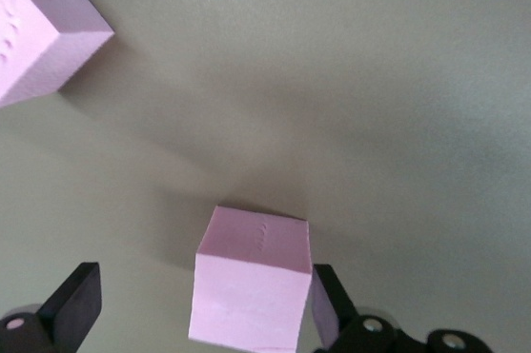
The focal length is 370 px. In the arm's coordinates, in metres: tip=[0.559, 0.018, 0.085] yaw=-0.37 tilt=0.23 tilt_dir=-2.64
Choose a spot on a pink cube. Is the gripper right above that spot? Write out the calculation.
Pink cube: pixel (250, 284)
Where the gripper would land: (234, 201)
Gap right in the image ≈ 0.017 m
Gap up in the image ≈ -0.024 m
Image right, in the arm's axes = (cos(yaw), sin(yaw)) = (cos(-0.37), sin(-0.37)) = (0.932, -0.362)
Image up, in the arm's axes = (-sin(yaw), cos(yaw)) = (0.362, 0.932)
Move = gap right * image right + gap up * image up = 0.017 * (0.932, -0.362) + (-0.024) * (0.362, 0.932) = (0.007, -0.029) m
Target = tip + move = (0.559, 0.018) + (0.007, -0.029) = (0.566, -0.011) m
Length of the move = sqrt(0.007^2 + (-0.029)^2) = 0.030 m
Lined up (within 0.02 m)? 0.030 >= 0.02, so no
